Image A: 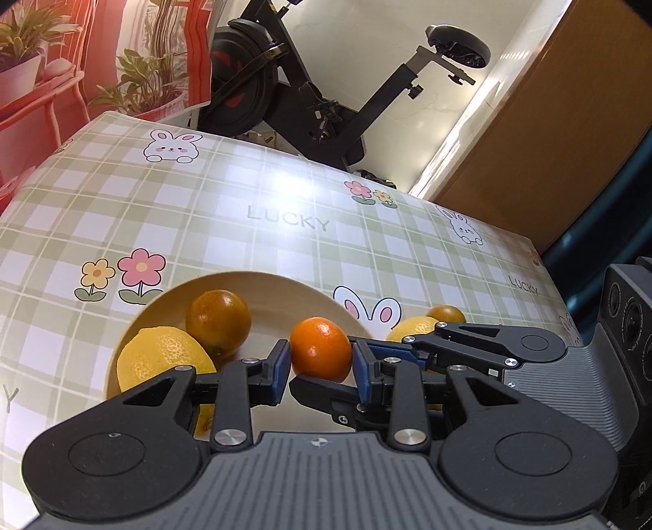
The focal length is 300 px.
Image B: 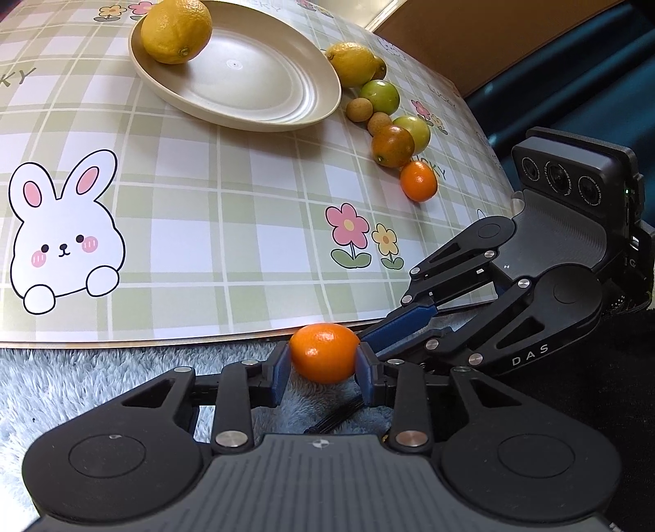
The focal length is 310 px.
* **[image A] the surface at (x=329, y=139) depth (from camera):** 98.0 centimetres.
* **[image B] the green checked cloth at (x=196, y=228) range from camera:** 16.3 centimetres.
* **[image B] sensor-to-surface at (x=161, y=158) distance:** 16.0 centimetres.
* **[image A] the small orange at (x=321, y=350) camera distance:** 15.0 centimetres.
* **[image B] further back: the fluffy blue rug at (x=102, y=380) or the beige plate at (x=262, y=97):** The beige plate.
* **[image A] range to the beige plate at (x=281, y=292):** 22.7 centimetres.
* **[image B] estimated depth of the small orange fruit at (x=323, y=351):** 15.5 centimetres.
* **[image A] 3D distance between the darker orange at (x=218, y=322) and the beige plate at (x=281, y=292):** 6.4 centimetres.
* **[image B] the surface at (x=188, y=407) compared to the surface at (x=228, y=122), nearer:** The surface at (x=188, y=407).
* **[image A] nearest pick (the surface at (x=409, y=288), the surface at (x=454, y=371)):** The surface at (x=454, y=371).
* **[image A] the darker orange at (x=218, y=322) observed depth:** 17.4 centimetres.
